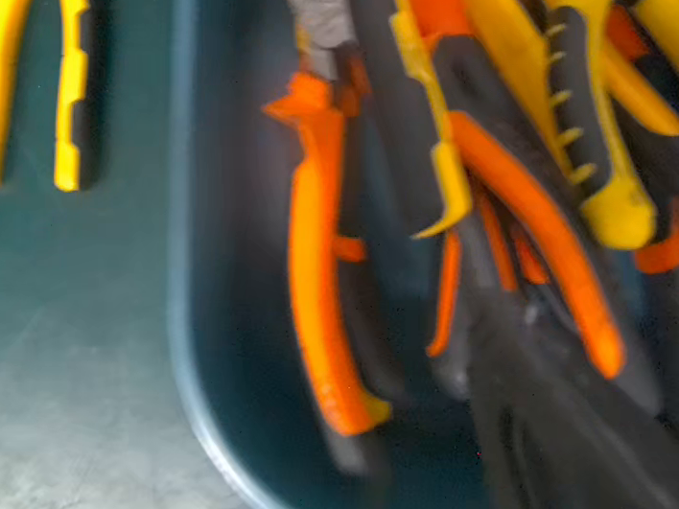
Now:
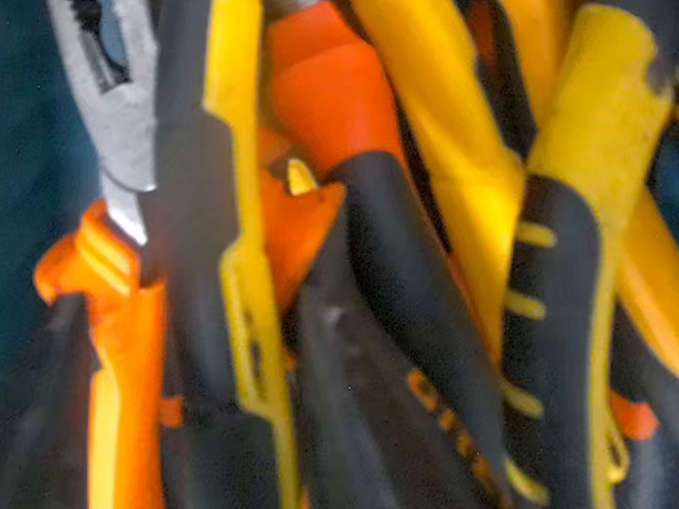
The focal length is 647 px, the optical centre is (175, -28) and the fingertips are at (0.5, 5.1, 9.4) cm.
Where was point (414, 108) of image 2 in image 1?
[480, 20]
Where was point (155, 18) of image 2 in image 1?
out of view
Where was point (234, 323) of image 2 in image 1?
[402, 41]
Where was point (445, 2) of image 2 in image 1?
out of view
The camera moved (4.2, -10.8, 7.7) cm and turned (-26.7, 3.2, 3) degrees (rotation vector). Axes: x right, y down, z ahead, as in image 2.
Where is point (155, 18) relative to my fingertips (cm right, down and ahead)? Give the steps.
Match in image 1: out of view, so can't triangulate
Estimated depth ≈ 9.7 cm
Right of the camera = (x - centre x) · depth / focal length = (155 - 175) · 9.7 / 647 = -0.3 cm
Down from the camera = (y - centre y) · depth / focal length = (18 - (-28)) · 9.7 / 647 = 0.7 cm
Offset = (right, down, depth) - fingertips = (-0.3, 0.7, 9.7) - (0.5, 5.1, 9.4) = (-0.8, -4.4, 0.3) cm
Between the fingers? no
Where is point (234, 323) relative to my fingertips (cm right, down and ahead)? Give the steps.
Match in image 1: (402, 41)
Lens distortion: small
With the camera's turn undone = (402, 41) rotated by (26.7, -3.2, -3) degrees = (370, -282)
Shift in y = -282 - 323 = -605 px
Pixels from centre = -282 - (-28) = -254 px
Depth = (focal length · move down - pixels from centre · move ahead) / shift = (647 · (-10.8) - (-254) · 7.7) / (-605) = (-6987.6 - (-1955.8)) / (-605) = -5031.8 / (-605) = 8.3 cm
Right of the camera ≈ 0.8 cm
Down from the camera ≈ 4.2 cm
Offset = (right, down, depth) - fingertips = (0.8, 4.2, 8.3) - (0.5, 5.1, 9.4) = (0.3, -0.9, -1.1) cm
Between the fingers? maybe
